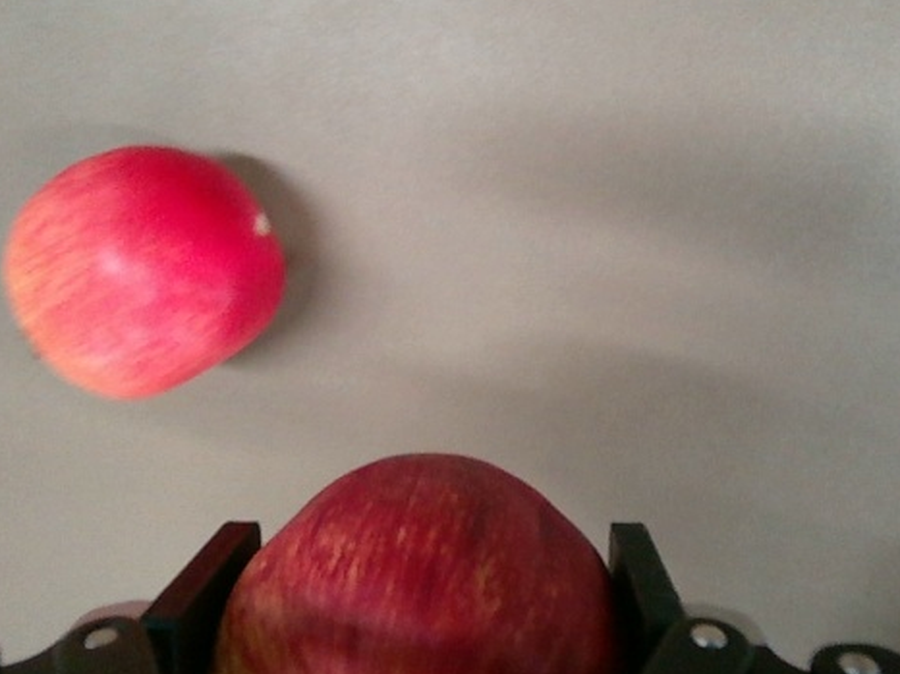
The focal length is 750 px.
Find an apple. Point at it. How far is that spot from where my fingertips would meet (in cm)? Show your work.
Where the fingertips would meet: at (432, 575), depth ~ 16.4 cm
Apple: at (145, 259), depth ~ 20.5 cm
Forward = object depth - fingertip depth = 20.5 - 16.4 = 4.1 cm
Right of the fingertips ~ -8.2 cm
Down from the fingertips ~ -7.1 cm
Distance = sqrt(forward**2 + right**2 + down**2) = sqrt(4.1**2 + (-8.2)**2 + (-7.1)**2) = 11.6 cm
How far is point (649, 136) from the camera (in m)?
0.246
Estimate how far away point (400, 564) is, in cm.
11.6
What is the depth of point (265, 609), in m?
0.118
